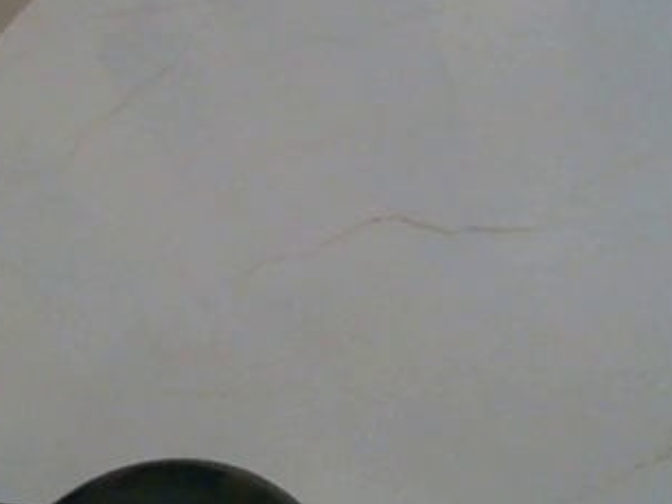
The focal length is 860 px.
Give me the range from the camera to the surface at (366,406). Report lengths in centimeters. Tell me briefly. 34.0 centimetres from the camera.
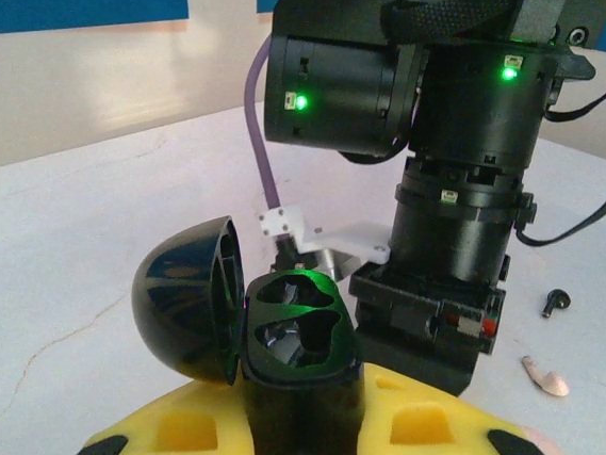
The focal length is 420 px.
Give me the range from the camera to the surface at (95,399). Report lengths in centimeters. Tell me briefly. 24.7 centimetres from the camera.
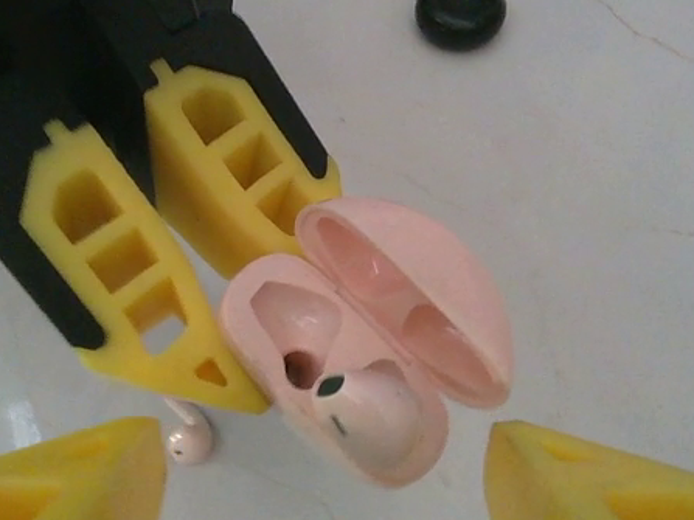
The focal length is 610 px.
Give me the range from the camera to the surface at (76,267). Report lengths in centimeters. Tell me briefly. 10.1 centimetres from the camera.
